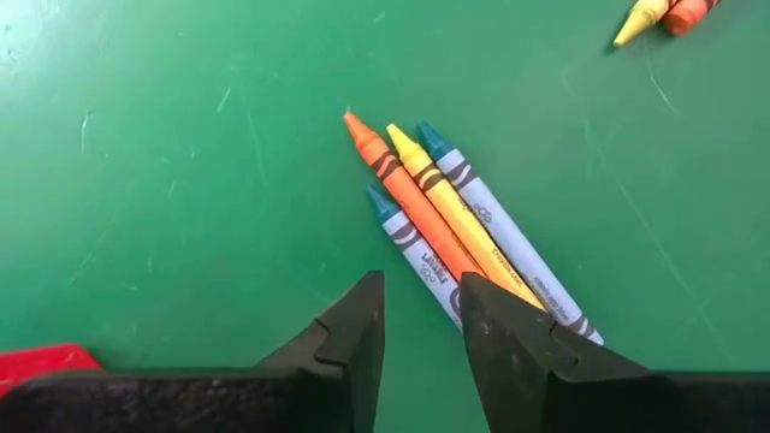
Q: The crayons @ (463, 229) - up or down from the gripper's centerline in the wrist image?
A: up
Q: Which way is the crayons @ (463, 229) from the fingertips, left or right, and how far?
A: right: 1.3 centimeters
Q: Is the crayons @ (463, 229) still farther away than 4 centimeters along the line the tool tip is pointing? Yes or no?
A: no
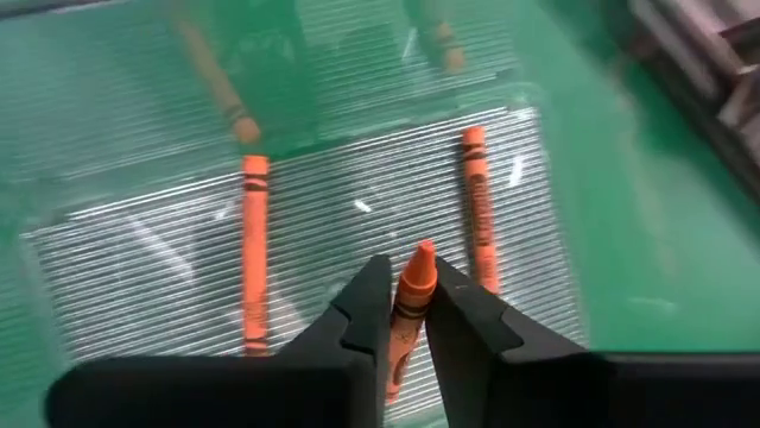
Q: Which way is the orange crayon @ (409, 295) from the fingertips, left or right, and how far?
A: left: 0.3 centimeters
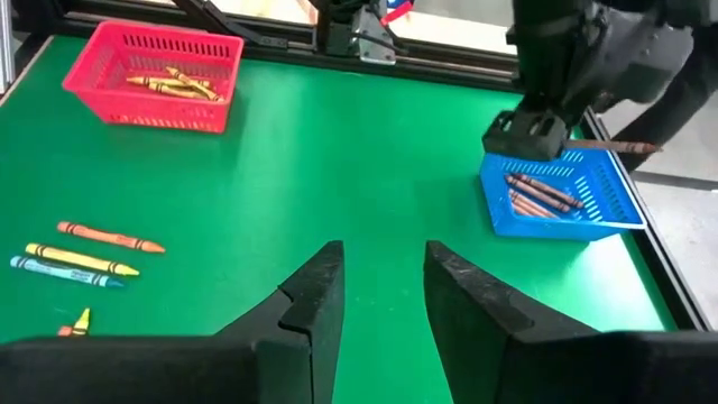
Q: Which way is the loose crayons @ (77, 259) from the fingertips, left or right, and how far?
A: left: 24.6 centimeters
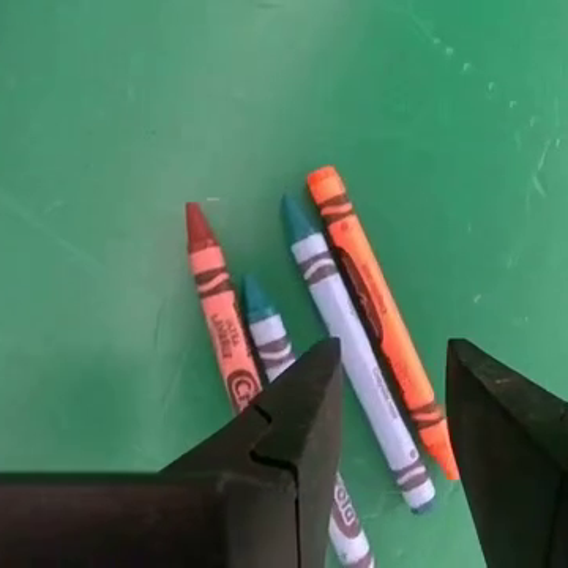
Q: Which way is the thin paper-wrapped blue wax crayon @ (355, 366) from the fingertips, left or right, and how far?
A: left: 1.0 centimeters
